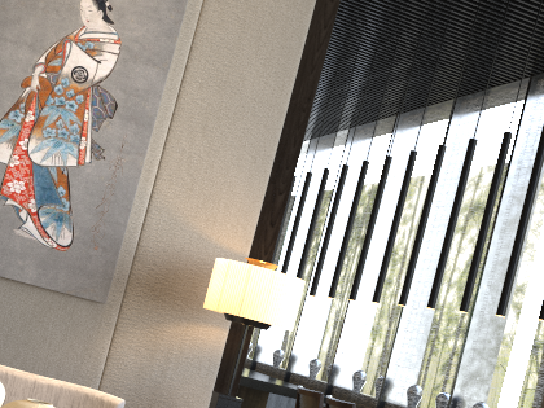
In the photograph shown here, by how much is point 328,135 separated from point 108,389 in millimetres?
10731

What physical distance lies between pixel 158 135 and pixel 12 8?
764mm

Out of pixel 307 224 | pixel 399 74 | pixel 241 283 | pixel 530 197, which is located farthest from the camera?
pixel 307 224

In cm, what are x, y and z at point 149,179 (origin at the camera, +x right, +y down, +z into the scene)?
(-51, -10, 485)

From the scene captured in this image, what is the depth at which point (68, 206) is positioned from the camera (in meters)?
4.70

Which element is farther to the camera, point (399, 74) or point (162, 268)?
point (399, 74)

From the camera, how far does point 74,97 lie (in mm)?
4730

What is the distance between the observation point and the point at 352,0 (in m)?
9.50

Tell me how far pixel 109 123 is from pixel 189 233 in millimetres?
566

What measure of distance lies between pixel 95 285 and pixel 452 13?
5.29 m

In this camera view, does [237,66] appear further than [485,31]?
No

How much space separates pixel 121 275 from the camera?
4794mm

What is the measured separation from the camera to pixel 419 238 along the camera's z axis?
8636 mm

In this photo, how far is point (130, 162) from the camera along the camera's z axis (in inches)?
189

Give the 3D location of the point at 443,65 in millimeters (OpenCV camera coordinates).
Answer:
(1584, -1272, 10628)

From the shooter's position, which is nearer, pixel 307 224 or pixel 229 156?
pixel 229 156

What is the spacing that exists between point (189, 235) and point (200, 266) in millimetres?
139

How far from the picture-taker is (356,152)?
46.7 ft

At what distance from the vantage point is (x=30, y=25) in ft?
15.4

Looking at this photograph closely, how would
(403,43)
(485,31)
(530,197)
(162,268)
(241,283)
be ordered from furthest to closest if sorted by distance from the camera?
(403,43)
(485,31)
(530,197)
(162,268)
(241,283)

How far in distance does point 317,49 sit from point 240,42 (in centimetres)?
35

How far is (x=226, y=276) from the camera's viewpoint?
4.51 meters

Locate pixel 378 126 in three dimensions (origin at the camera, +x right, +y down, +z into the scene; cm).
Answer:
(128, -92, 1376)
